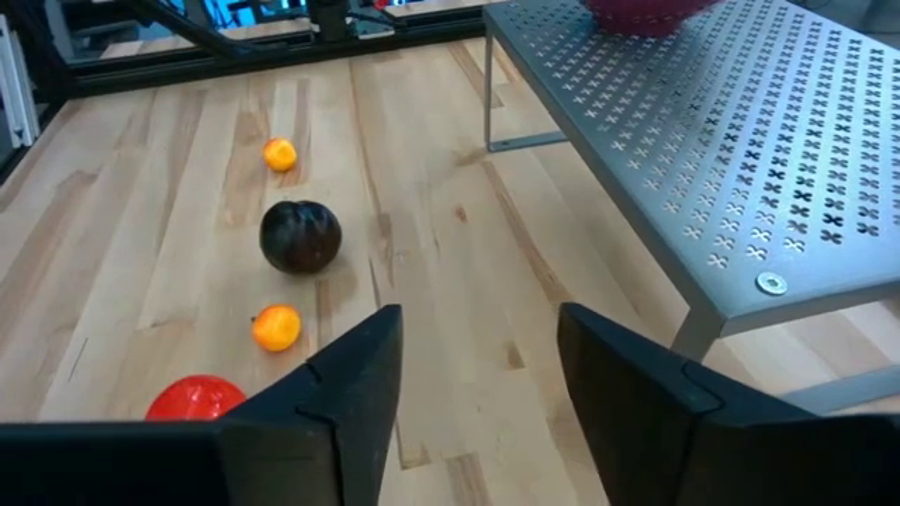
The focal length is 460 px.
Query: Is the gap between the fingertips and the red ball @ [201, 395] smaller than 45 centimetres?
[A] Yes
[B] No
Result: [A] Yes
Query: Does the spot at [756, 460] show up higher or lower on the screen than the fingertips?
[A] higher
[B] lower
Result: [B] lower
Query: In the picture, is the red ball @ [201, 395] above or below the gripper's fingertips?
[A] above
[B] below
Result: [B] below
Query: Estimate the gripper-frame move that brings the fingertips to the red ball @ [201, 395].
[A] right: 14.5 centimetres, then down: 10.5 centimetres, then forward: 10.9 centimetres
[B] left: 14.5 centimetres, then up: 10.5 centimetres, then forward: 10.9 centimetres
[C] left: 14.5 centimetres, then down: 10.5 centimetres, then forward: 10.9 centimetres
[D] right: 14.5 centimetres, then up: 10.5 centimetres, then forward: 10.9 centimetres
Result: [C] left: 14.5 centimetres, then down: 10.5 centimetres, then forward: 10.9 centimetres
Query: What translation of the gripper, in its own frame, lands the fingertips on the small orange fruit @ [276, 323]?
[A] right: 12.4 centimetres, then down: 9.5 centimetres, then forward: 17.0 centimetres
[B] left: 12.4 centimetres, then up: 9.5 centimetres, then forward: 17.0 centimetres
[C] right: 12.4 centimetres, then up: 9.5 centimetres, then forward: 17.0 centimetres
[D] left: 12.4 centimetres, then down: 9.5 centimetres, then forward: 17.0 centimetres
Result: [D] left: 12.4 centimetres, then down: 9.5 centimetres, then forward: 17.0 centimetres
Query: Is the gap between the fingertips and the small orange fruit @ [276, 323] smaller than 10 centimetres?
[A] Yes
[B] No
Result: [B] No
